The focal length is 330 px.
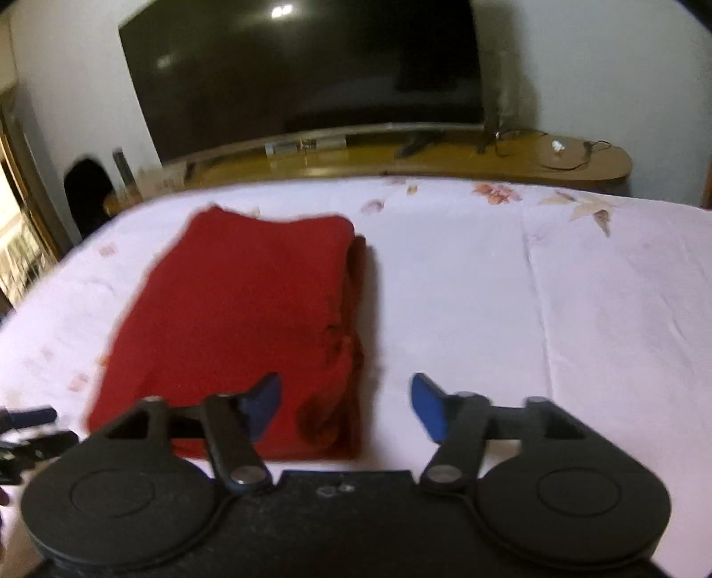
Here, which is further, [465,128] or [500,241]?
[465,128]

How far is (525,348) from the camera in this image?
0.797 feet

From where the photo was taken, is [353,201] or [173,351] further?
[353,201]

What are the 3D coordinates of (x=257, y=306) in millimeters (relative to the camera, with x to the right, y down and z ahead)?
(-67, 3, 244)

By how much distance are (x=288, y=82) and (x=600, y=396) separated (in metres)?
0.97

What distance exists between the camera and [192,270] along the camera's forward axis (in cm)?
29.0

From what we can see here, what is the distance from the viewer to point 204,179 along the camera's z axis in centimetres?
103.0

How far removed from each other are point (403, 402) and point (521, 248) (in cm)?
22.1

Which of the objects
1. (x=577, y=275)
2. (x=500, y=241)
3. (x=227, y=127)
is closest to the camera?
(x=577, y=275)

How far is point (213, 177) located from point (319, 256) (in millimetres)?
943

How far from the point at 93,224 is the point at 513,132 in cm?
235.1

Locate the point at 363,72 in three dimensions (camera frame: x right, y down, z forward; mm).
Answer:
(39, -592, 712)

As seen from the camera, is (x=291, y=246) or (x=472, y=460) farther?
(x=291, y=246)

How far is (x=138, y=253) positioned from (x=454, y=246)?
509 mm

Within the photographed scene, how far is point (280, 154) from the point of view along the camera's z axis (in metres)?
0.97

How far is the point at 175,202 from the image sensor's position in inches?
24.73

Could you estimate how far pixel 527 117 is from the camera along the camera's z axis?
33.53 inches

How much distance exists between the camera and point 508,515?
4.3 cm

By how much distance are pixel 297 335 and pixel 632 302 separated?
32.2cm

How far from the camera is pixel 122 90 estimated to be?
3.573 feet

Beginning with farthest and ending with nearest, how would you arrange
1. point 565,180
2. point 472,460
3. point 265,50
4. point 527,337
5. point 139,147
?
point 139,147
point 265,50
point 565,180
point 527,337
point 472,460

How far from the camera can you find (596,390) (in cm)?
20.0

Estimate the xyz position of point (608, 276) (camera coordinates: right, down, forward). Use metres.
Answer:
(0.279, -0.027, 0.275)
